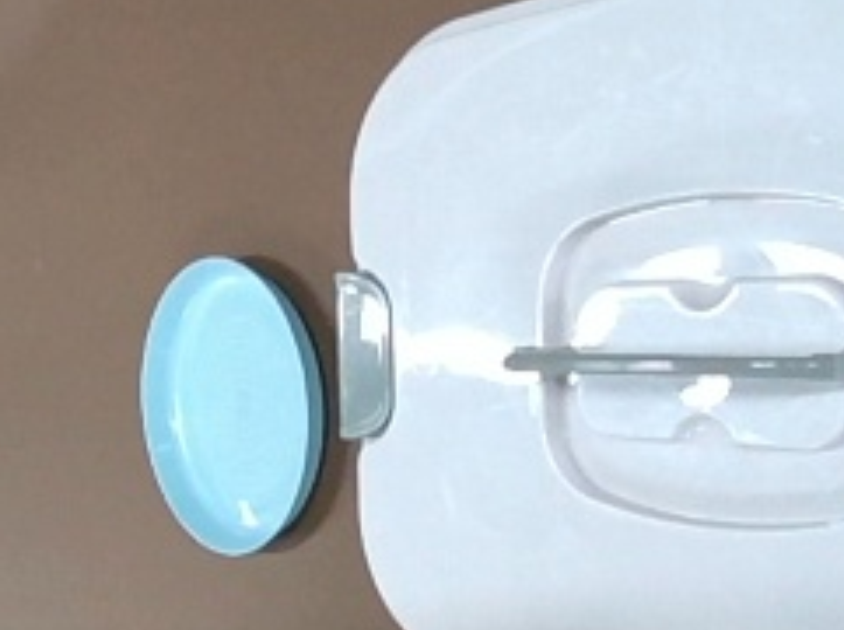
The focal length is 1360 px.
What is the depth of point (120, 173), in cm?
93.2
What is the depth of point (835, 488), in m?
0.371
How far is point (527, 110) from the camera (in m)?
0.445
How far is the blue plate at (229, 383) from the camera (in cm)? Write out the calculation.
Real size ≈ 18.0 cm
Edges: (231, 260), (231, 554)
Apparent size = 554 − 260 = 294 px
Depth = focal length × real size / apparent size = 1360 × 18.0 / 294 = 83.3 cm
